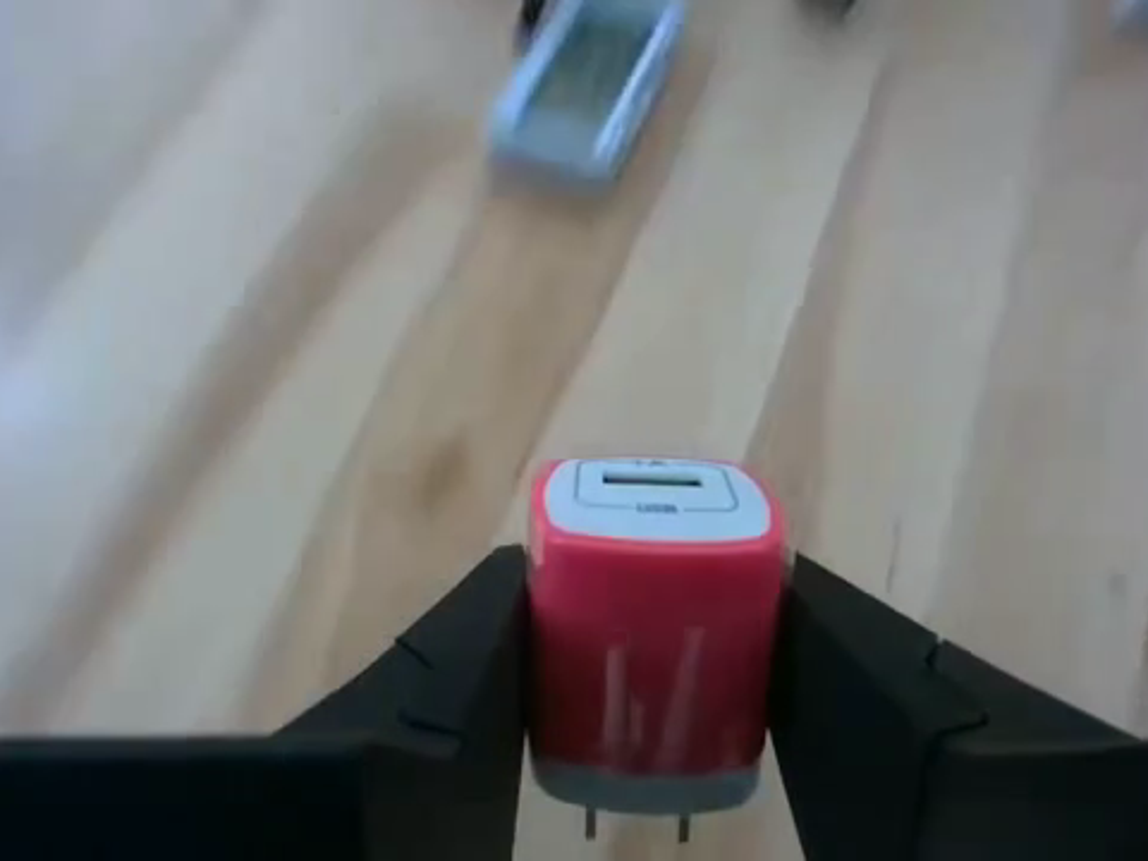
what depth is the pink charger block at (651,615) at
8.3 cm.
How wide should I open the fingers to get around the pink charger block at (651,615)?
2.7 cm.
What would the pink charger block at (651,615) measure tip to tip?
4.2 cm.
